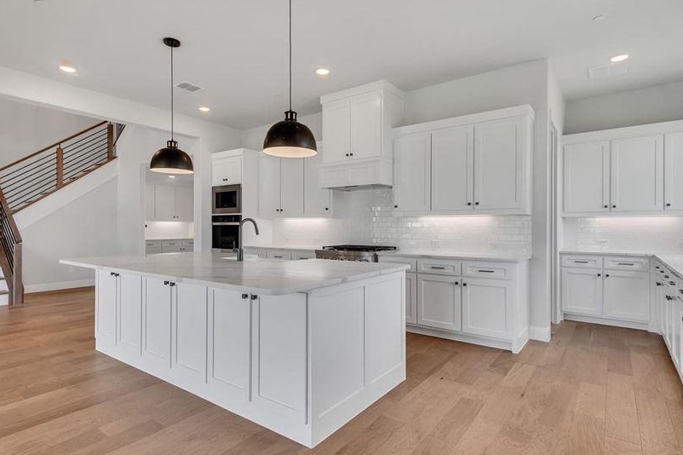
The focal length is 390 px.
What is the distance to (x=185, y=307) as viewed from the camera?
8.98ft

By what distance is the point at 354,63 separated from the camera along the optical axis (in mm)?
4118

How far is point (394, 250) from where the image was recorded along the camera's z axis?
4743 mm

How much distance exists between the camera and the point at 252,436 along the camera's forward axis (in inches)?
86.9

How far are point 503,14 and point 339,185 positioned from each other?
249 centimetres

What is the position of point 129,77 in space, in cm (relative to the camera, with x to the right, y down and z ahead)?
(-238, -169, 443)

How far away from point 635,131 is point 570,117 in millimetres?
883

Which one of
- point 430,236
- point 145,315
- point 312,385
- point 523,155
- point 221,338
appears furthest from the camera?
point 430,236

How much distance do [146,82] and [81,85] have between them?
820 mm

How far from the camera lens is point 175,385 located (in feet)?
9.40

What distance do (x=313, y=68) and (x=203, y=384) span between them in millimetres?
3262

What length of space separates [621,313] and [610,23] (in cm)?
304

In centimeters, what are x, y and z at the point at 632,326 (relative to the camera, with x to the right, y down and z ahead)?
(329, 112, 441)

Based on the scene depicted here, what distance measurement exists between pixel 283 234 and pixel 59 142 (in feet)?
15.7

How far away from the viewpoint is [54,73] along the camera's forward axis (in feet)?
14.2

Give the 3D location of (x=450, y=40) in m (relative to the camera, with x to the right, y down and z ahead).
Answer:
(0.99, -1.70, 3.61)

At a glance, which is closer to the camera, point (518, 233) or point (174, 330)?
point (174, 330)

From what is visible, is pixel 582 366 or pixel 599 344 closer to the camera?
pixel 582 366

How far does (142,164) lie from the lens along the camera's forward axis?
7.81 meters

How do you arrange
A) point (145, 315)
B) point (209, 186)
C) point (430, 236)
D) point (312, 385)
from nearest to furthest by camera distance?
point (312, 385) → point (145, 315) → point (430, 236) → point (209, 186)

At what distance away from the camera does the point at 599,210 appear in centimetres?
473

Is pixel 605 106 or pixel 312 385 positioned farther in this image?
pixel 605 106

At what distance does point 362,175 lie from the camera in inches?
184
